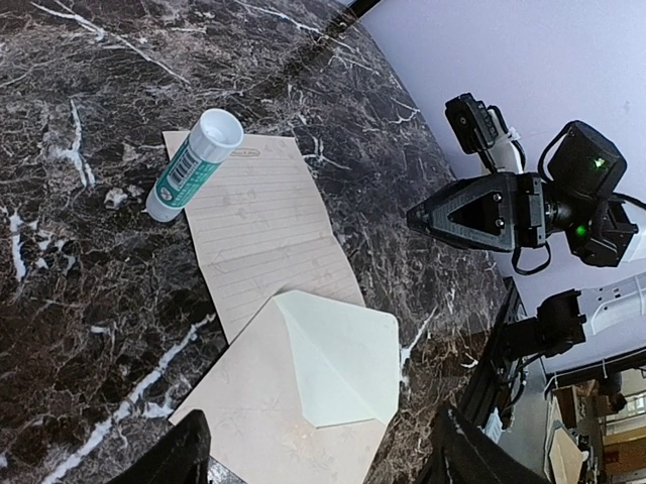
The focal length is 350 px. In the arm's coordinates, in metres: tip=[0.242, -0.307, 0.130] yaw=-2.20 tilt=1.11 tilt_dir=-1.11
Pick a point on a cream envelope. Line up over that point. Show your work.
Cream envelope: pixel (263, 439)
Where the gripper would land: (180, 414)
Offset right in the image ≈ 0.058 m
Offset up in the image ≈ -0.013 m
Image right, in the arm's axes = (cos(yaw), sin(yaw)) = (cos(-2.20), sin(-2.20)) = (-0.589, -0.808)
Image up, in the arm's axes = (-sin(yaw), cos(yaw)) = (0.808, -0.589)
Move = offset right · image right + offset up · image up = 0.058 · (-0.589, -0.808) + (-0.013) · (0.808, -0.589) = (-0.045, -0.039) m
Target = tip + move = (0.242, -0.307) + (-0.045, -0.039) = (0.197, -0.346) m
Length of the move = √((-0.045)² + (-0.039)²) = 0.060 m
Lined up to begin with (within 0.02 m)? 0.060 ≥ 0.02, so no
